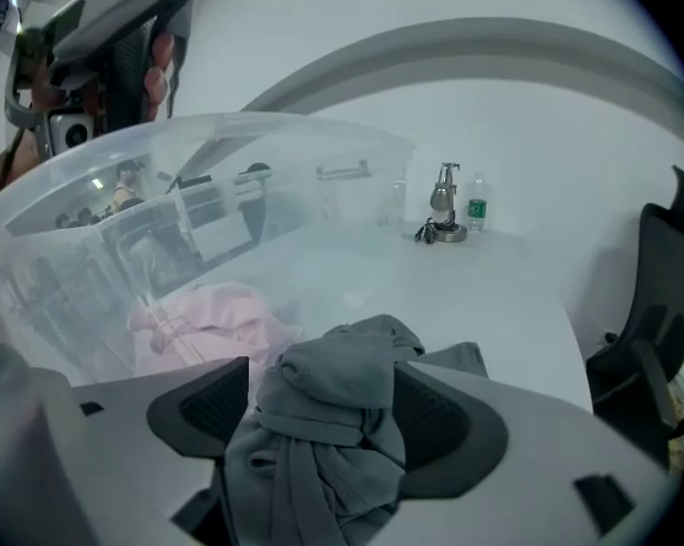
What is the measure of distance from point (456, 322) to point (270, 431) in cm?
31.6

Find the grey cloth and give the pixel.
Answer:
(323,458)

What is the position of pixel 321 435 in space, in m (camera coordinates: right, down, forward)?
(-0.013, 0.139, 0.128)

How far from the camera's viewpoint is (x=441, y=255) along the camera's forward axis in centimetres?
51.2

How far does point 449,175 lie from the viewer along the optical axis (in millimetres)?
507

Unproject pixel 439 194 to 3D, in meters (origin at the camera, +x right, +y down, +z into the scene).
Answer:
(0.247, -0.196, 0.428)

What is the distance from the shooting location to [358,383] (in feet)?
0.486

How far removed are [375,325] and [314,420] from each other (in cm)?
13.9

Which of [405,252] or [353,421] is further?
[405,252]

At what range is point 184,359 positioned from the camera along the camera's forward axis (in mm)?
187

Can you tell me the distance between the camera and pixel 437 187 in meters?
0.428

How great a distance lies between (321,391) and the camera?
13.9 cm

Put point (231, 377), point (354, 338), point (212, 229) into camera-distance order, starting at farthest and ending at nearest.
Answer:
point (212, 229) > point (354, 338) > point (231, 377)

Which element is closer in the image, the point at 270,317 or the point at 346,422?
the point at 346,422

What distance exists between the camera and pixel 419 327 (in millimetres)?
301

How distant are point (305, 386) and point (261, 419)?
0.189ft

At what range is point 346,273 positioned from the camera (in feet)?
1.592

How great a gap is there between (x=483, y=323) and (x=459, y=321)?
0.045 meters
